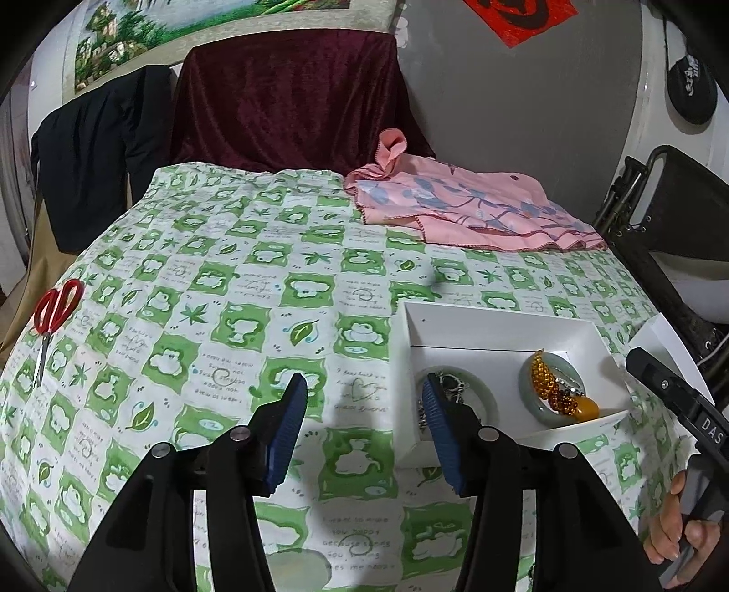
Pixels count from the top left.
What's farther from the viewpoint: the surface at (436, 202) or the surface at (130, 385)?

the surface at (436, 202)

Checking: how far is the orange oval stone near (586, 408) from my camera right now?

approx. 15.4 centimetres

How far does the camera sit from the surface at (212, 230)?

approx. 29.3 centimetres

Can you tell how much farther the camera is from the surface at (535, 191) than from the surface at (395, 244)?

approx. 27.0 centimetres

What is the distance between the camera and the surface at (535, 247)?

approx. 34.8 centimetres

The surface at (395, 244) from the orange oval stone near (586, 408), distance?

approx. 24.8 centimetres

